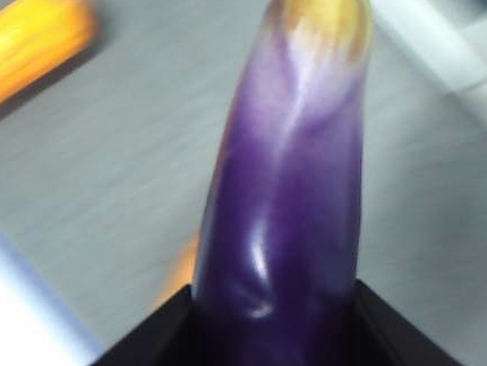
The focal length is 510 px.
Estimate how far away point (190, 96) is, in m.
0.370
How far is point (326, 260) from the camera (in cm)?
9.1
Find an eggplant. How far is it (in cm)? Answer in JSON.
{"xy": [274, 278], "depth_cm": 8.6}
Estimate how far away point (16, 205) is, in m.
0.349
